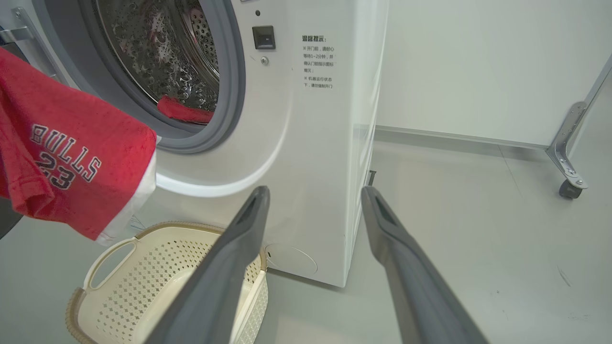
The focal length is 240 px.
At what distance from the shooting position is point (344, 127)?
230mm

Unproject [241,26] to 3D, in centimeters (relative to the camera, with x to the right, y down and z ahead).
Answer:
(-6.0, -13.5, 21.9)

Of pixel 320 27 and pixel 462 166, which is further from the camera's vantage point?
pixel 462 166

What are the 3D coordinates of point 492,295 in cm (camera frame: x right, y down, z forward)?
(35.6, 23.8, 43.0)

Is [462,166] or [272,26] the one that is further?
[462,166]

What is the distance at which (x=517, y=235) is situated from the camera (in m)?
0.529

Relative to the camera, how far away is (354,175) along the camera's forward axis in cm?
29.3

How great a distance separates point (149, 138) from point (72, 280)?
538mm

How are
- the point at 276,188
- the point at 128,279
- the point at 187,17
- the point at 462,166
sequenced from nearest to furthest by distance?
the point at 276,188 < the point at 128,279 < the point at 187,17 < the point at 462,166

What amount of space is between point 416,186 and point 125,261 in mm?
702

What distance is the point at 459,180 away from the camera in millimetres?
686

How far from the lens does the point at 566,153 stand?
655 millimetres

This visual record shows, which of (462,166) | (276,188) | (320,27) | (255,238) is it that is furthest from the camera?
(462,166)

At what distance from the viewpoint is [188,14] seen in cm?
52.6

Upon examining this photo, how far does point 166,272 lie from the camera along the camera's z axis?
475 millimetres

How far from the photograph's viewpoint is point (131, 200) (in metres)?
0.219

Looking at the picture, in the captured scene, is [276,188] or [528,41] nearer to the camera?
[276,188]

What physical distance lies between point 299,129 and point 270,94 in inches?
1.92

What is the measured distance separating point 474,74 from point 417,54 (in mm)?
164

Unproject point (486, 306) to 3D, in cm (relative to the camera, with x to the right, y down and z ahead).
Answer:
(33.5, 25.0, 41.6)

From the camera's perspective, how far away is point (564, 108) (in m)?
0.604

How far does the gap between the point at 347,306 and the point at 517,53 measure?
0.729m

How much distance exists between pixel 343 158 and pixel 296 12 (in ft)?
0.460
